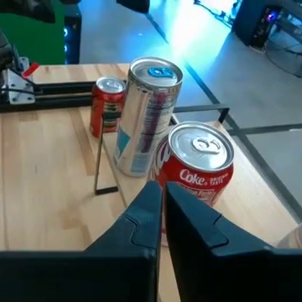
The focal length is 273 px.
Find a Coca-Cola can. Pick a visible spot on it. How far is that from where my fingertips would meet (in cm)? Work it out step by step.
Where the fingertips would meet: at (168, 195), depth ≈ 10.9 cm
Coca-Cola can: at (198, 168), depth ≈ 20.1 cm
Ahead = object depth − fingertip depth = 20.1 − 10.9 = 9.2 cm
Right of the fingertips ≈ 3.1 cm
Down from the fingertips ≈ -0.4 cm
Straight-line distance = √(ahead² + right² + down²) = √(9.2² + 3.1² + (-0.4)²) = 9.7 cm
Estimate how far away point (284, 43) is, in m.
3.40
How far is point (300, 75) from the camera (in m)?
2.94
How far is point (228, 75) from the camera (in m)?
2.69
